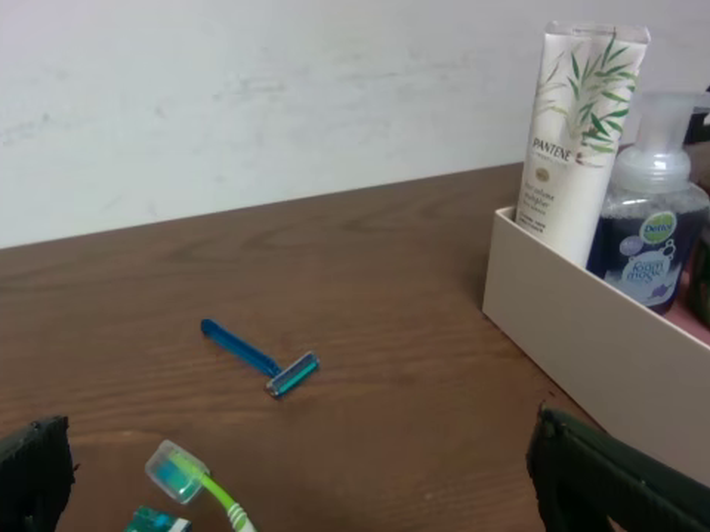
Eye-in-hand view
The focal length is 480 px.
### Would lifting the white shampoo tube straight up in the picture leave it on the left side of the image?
no

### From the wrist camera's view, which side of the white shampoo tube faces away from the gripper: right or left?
right

